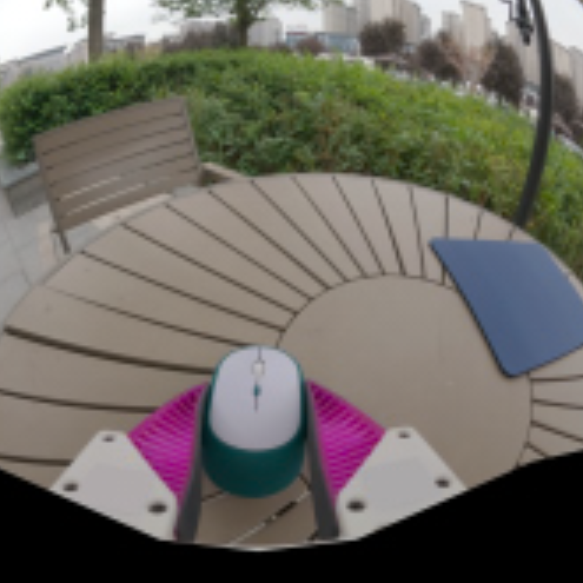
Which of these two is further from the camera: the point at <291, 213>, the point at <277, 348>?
The farther one is the point at <291, 213>.
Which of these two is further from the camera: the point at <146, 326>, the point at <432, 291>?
The farther one is the point at <432, 291>.
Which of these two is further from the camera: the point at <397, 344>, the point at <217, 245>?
The farther one is the point at <217, 245>.
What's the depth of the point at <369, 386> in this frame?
Depth: 21.3 cm.
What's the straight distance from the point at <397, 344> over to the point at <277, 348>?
9.9 cm
